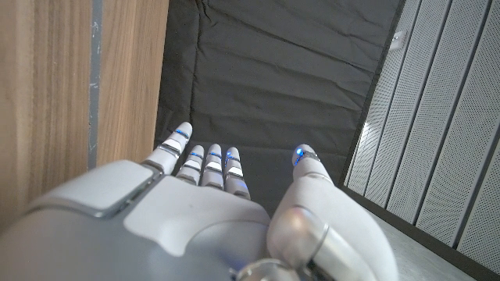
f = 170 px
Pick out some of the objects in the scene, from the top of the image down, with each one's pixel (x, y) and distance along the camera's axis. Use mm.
perforated metal panel: [432, 14]; 1234 mm
brown wooden panel: [133, 30]; 289 mm
perforated metal panel: [443, 48]; 1149 mm
black fabric sheet: [263, 79]; 638 mm
perforated metal panel: [369, 137]; 1557 mm

